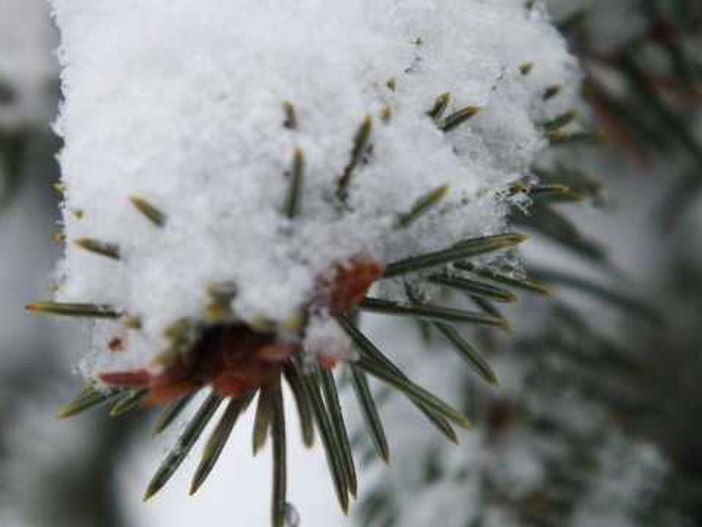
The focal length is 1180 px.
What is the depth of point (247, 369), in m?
0.121
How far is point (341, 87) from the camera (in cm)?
13.0
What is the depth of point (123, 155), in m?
0.126
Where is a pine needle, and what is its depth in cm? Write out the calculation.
Location: (325, 436)
Endpoints: (299, 357), (347, 513)
Span in the image = √((347 - 299)² + (513 - 357)²) = 163 px
Physical span ≈ 1.8 cm
Distance = focal length × physical span / span in the image = 1180 × 1.8 / 163 = 13.0 cm
